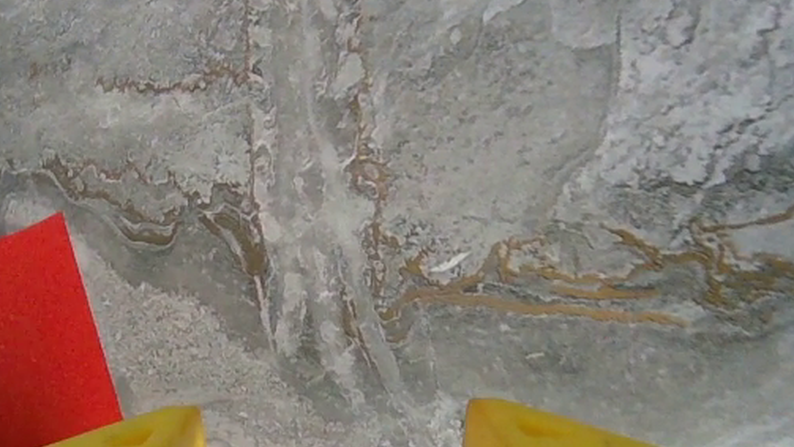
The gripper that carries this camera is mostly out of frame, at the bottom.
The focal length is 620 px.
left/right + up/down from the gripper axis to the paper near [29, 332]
Shift 0.127 meters to the left and 0.090 meters down.

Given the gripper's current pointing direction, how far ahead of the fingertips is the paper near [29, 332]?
Close to 0.141 meters.

